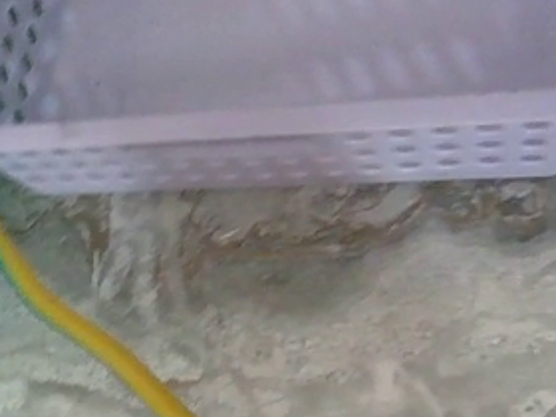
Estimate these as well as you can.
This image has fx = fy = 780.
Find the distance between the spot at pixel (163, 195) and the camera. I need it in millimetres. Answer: Approximately 351 mm.
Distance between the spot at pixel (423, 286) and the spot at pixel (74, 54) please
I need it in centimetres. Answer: Approximately 20.7 cm.
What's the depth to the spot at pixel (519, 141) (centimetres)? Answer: Approximately 27.5 cm.
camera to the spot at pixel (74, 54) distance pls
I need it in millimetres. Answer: Approximately 388 mm.
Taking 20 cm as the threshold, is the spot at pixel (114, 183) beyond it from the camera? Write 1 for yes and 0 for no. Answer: 1
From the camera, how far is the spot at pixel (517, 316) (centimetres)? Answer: Approximately 29.3 cm.
